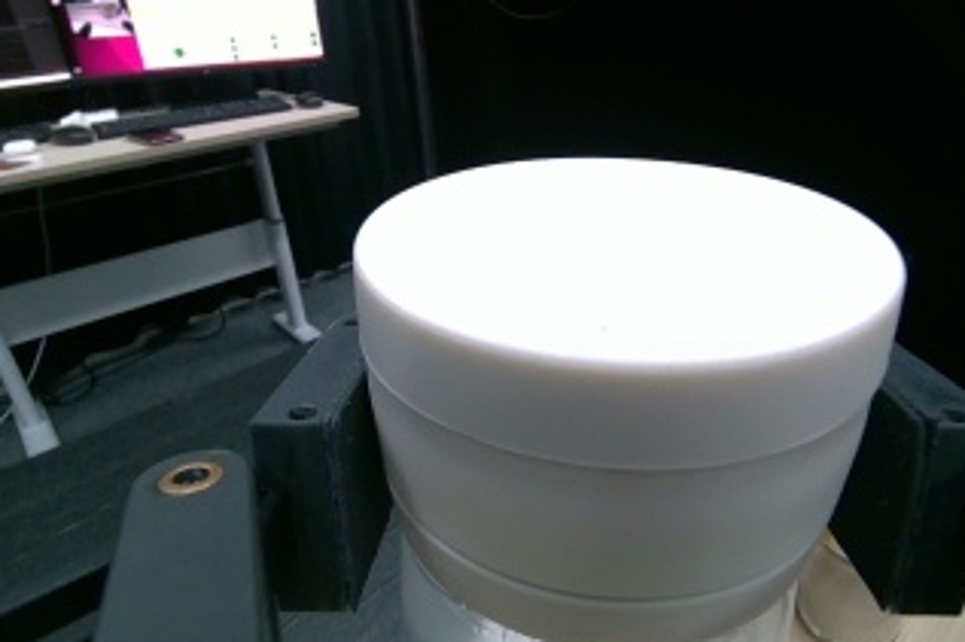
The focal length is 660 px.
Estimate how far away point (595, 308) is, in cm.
6.3
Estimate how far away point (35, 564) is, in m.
0.19
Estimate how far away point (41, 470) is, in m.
0.23
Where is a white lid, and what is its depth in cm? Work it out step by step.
Position in the image: (628, 308)
Edge pixels: (360, 313), (896, 313)
Size in the image = 896 − 360 = 536 px
Physical size ≈ 5.4 cm
Distance from the camera = focal length × physical size ÷ size in the image = 660 × 5.4 ÷ 536 = 6.6 cm
